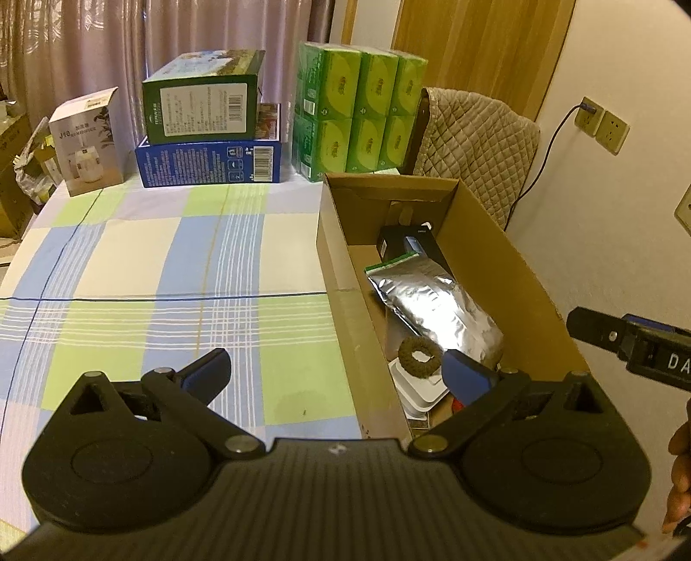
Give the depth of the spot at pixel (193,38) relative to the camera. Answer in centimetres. 104.8
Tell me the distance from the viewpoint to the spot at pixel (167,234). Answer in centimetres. 47.1
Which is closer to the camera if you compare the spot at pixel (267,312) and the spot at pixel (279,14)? spot at pixel (267,312)
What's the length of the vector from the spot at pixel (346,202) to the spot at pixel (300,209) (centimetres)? 13.9
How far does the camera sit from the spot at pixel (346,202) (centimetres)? 44.3
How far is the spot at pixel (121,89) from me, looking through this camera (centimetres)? 110.8
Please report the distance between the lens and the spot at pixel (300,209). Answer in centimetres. 55.8
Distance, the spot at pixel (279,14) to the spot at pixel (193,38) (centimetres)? 39.7
